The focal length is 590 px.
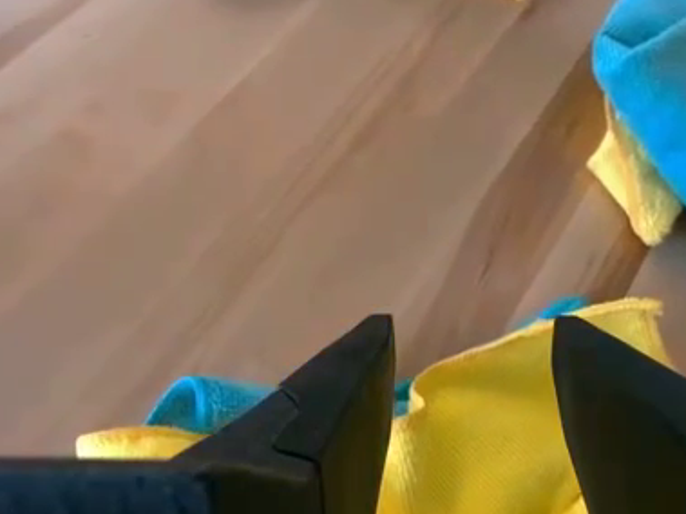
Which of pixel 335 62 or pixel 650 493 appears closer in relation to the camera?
pixel 650 493

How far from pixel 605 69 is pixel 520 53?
7.3 cm

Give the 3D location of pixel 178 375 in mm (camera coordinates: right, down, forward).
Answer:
(-68, 50, 259)

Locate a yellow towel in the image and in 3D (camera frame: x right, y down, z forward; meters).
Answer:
(478, 440), at (0.054, 0.073, 0.229)

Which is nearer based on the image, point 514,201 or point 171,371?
point 171,371

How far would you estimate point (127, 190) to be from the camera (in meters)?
0.285

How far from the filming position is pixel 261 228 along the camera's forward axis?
282 millimetres

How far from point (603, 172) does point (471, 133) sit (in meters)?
0.073

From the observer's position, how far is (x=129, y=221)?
28.0 centimetres

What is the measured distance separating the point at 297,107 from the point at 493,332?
149mm

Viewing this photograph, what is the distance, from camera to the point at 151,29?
12.33 inches

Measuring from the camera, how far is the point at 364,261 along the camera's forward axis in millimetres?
279

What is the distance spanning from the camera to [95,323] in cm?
26.5

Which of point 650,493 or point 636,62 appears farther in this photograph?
point 636,62

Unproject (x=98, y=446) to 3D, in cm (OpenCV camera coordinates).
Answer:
(-8.2, 6.5, 21.5)

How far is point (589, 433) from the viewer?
0.276 ft

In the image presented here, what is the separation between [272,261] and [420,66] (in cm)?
13.6

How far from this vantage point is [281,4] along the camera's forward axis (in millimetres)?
324
